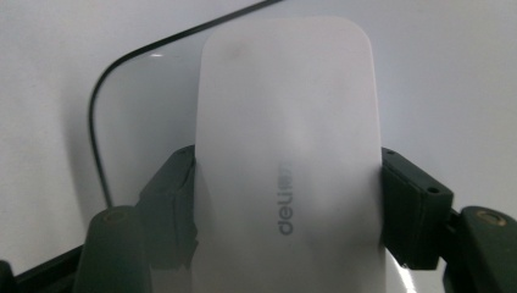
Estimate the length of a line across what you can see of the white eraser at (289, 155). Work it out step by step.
Actual size ≈ 5.7 cm
Edges: (195, 155), (379, 155)
Size in pixels = 379 - 195 = 184 px
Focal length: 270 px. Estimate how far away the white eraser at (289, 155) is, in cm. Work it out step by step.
Distance = focal length · actual size / size in pixels = 270 · 5.7 / 184 = 8.4 cm
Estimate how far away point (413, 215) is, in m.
0.068
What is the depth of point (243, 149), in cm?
8.3
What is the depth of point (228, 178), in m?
0.082
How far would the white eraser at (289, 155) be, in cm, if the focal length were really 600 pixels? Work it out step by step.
Distance = focal length · actual size / size in pixels = 600 · 5.7 / 184 = 18.6 cm
